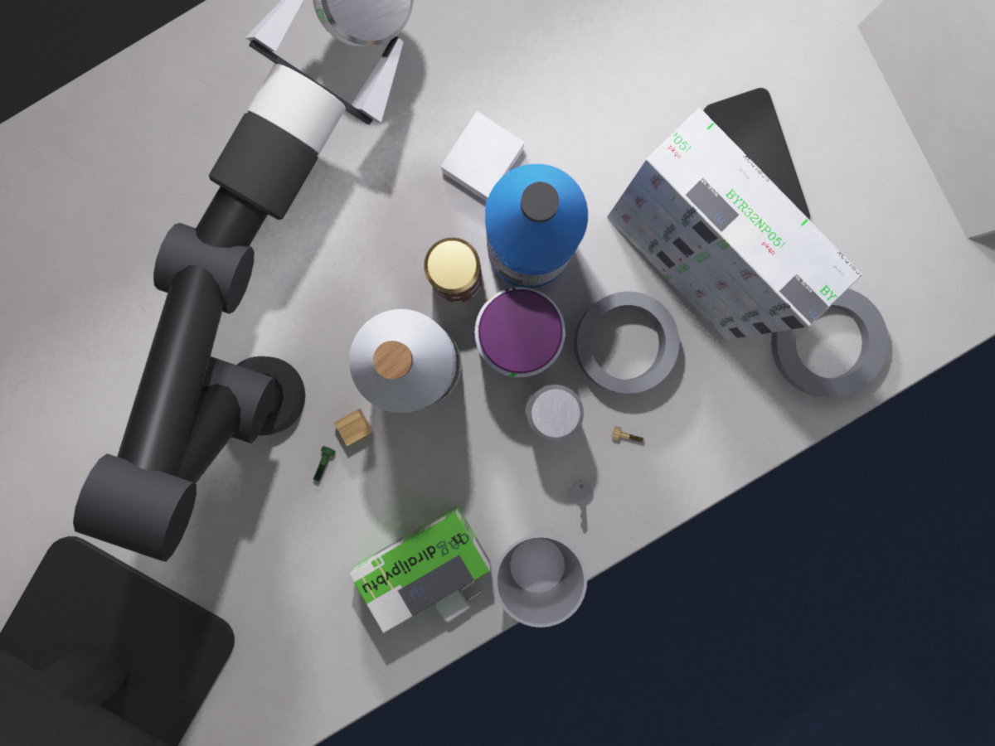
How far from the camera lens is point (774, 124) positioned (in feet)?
3.85

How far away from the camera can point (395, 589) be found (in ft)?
3.66

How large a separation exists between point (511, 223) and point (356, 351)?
0.17 metres

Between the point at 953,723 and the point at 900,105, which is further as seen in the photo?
the point at 953,723

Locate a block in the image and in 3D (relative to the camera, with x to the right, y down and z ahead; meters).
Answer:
[482, 156], at (-0.016, -0.222, 1.147)

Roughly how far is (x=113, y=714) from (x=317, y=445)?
1.070ft

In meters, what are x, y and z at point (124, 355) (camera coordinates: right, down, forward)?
(-0.393, -0.019, 1.182)

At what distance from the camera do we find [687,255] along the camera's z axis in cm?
101.4

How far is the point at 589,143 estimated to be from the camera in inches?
46.56

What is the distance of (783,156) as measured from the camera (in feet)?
3.85

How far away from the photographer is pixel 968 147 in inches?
42.77

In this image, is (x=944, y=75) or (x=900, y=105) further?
(x=900, y=105)

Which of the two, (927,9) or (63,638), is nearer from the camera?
(927,9)

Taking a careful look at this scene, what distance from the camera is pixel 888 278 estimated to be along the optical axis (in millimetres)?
1182

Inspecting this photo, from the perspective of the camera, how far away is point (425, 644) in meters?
1.18

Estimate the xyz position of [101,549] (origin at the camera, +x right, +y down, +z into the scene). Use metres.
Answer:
(-0.416, 0.186, 1.178)

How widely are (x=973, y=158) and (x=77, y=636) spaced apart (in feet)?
3.36

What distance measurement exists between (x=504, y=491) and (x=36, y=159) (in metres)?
0.61
